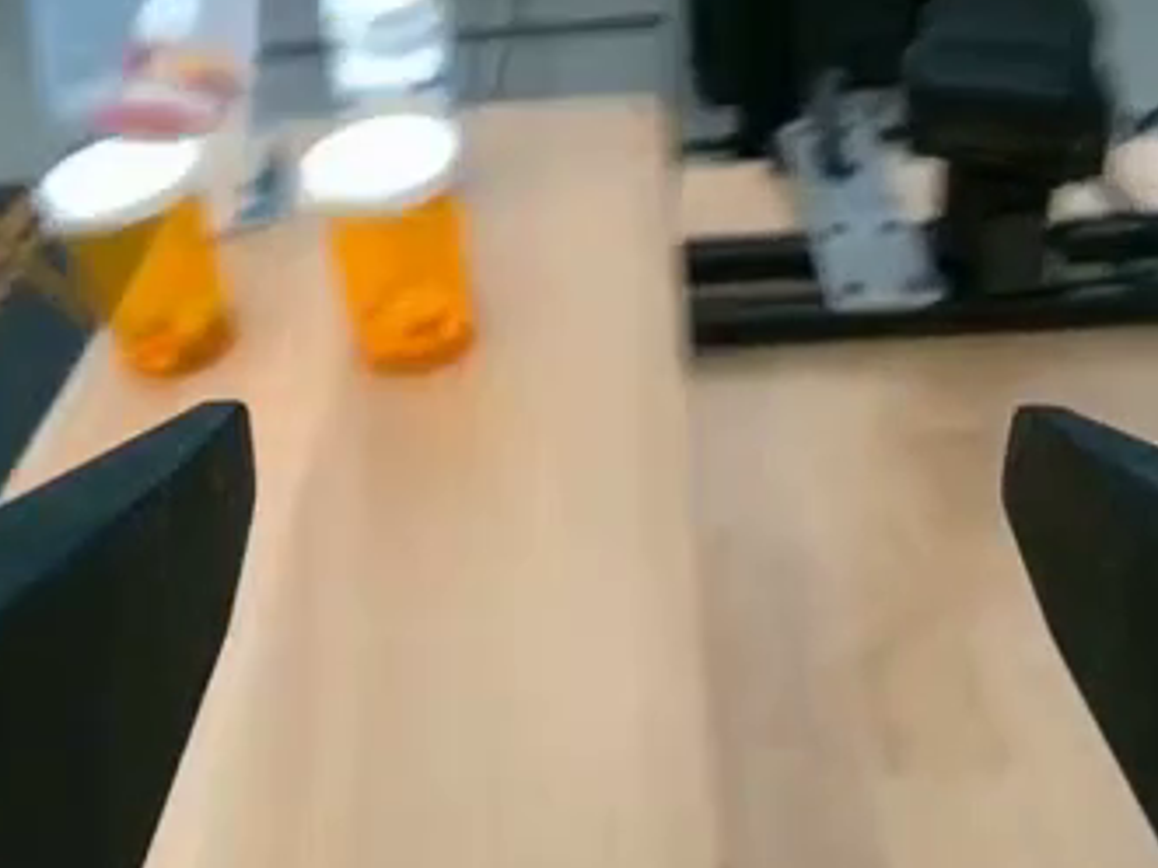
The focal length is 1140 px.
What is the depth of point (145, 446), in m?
0.095
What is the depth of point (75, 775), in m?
0.074
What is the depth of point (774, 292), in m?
0.578
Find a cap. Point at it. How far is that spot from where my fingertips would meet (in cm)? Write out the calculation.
Where the fingertips would meet: at (629, 468), depth ≈ 11.0 cm
Cap: at (379, 166), depth ≈ 32.2 cm
Ahead = object depth - fingertip depth = 32.2 - 11.0 = 21.2 cm
Right of the fingertips ≈ -5.1 cm
Down from the fingertips ≈ -4.8 cm
Straight-line distance = sqrt(ahead^2 + right^2 + down^2) = sqrt(21.2^2 + (-5.1)^2 + (-4.8)^2) = 22.3 cm
